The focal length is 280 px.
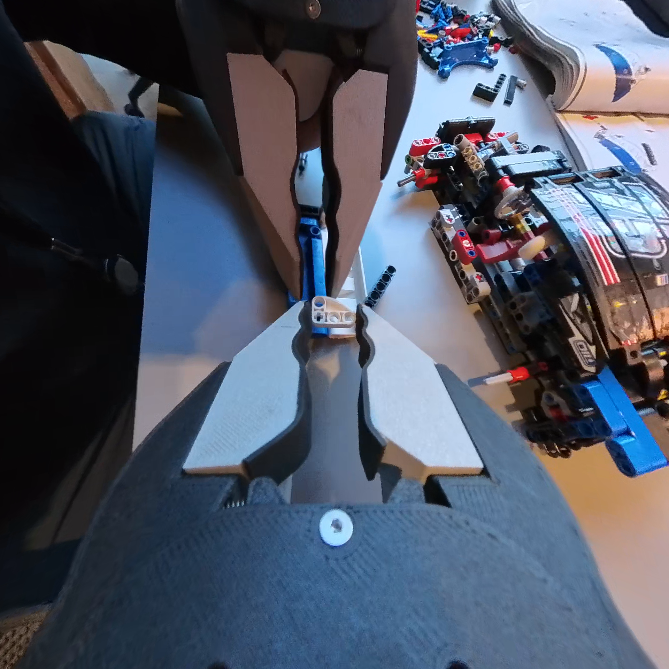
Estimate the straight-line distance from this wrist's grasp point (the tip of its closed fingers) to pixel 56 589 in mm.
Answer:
260

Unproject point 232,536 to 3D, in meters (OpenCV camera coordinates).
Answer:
(-0.018, 0.035, 0.049)

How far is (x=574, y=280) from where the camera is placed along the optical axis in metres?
0.139

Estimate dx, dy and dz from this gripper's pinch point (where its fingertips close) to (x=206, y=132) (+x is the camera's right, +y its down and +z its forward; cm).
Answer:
(-10.7, -15.5, 8.2)

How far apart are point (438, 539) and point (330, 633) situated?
22 mm

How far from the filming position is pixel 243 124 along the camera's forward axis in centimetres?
11.4

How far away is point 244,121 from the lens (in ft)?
0.373

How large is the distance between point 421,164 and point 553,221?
114 millimetres

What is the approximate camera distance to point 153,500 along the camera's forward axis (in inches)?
2.24

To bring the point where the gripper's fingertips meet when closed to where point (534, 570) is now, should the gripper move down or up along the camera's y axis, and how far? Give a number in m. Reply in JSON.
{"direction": "down", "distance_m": 0.052}

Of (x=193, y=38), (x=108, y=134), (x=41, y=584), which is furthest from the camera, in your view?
(x=108, y=134)

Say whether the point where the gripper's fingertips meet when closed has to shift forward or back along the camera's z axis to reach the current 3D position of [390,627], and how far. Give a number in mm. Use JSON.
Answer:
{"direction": "back", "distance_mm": 113}

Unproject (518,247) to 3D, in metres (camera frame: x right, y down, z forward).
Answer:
(0.100, -0.047, 0.152)

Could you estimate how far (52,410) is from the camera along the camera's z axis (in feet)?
0.618

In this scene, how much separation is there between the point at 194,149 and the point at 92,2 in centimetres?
10.6

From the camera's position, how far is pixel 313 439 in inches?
5.98

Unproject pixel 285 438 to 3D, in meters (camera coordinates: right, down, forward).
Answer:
(-0.012, 0.026, 0.069)

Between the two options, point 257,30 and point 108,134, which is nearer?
point 257,30

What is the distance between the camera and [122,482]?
60 mm

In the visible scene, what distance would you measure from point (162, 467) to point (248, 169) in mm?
115

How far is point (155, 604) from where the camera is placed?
0.041m

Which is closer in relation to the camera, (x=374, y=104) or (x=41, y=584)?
(x=374, y=104)

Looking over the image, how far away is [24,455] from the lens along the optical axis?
0.195 meters

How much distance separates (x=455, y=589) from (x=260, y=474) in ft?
0.139

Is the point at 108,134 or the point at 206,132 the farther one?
the point at 108,134

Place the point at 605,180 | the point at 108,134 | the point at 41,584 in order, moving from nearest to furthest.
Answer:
the point at 605,180
the point at 41,584
the point at 108,134

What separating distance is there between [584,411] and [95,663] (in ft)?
0.534
